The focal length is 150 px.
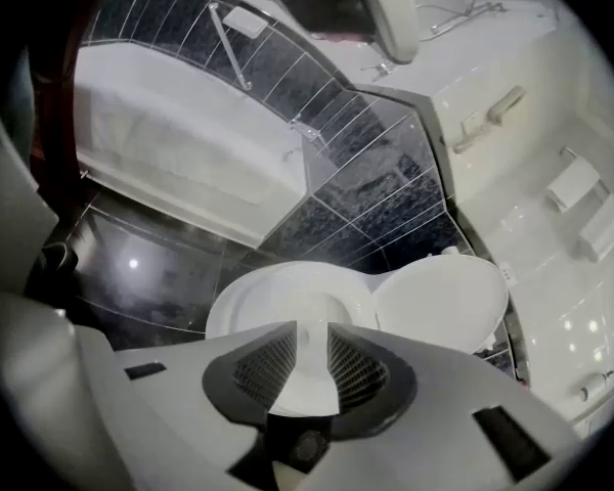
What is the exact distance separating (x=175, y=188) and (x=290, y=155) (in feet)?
1.80

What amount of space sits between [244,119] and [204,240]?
0.59 m

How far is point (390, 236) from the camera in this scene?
0.78 m

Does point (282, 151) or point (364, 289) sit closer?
point (364, 289)

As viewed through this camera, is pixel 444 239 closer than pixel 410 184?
No

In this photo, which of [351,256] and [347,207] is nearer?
[347,207]

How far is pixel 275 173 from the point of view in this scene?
497 millimetres

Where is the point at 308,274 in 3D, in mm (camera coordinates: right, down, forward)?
(4, 74, 386)

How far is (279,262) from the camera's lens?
84.1 centimetres

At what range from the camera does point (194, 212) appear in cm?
54.9

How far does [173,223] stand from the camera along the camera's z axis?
529mm

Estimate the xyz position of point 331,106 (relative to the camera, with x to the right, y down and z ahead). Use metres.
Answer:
(0.142, -0.857, 0.753)

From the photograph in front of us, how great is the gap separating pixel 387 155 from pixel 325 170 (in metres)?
0.21

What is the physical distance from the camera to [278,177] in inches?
19.91

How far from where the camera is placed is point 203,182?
1.510 feet

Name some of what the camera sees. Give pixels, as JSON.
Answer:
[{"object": "seat", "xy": [239, 296]}]

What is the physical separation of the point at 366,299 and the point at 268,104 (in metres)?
1.23

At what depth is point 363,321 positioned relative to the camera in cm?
44.1
